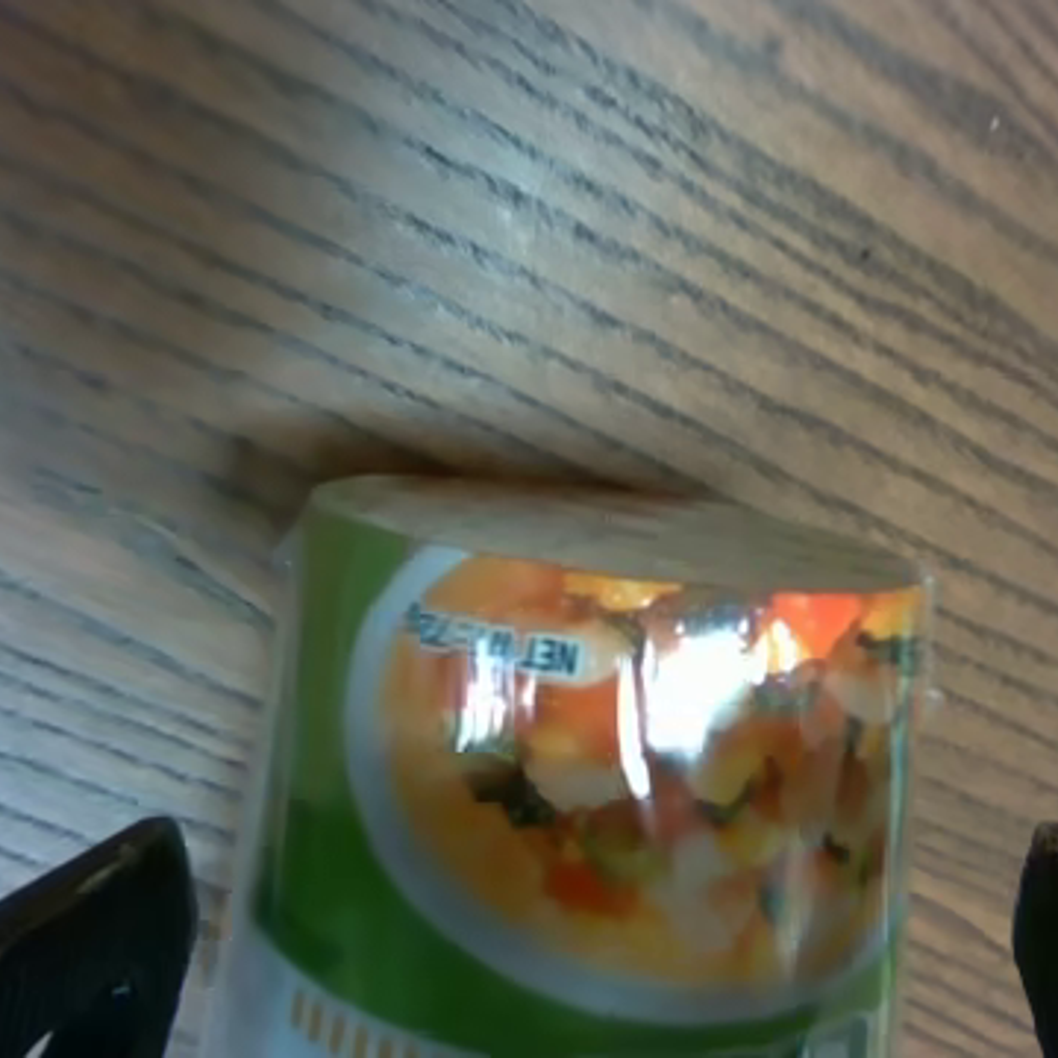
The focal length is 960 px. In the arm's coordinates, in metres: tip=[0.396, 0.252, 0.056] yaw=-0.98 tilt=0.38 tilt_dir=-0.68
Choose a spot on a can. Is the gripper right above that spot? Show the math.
Can: at (571, 856)
Spot straight below the gripper: (597, 874)
Error right in the image ≈ -0.003 m
Error up in the image ≈ 0.004 m
Image right, in the arm's axes = (cos(yaw), sin(yaw)) = (cos(-0.98), sin(-0.98)) = (0.557, -0.830)
Image up, in the arm's axes = (-sin(yaw), cos(yaw)) = (0.830, 0.557)
Move = error right * image right + error up * image up = -0.003 * (0.557, -0.830) + 0.004 * (0.830, 0.557) = (0.002, 0.005) m
Goal = tip + move = (0.396, 0.252) + (0.002, 0.005) = (0.398, 0.257) m
Length of the move = sqrt(0.002^2 + 0.005^2) = 0.005 m
Lined up (within 0.02 m)? 0.005 < 0.02, so yes
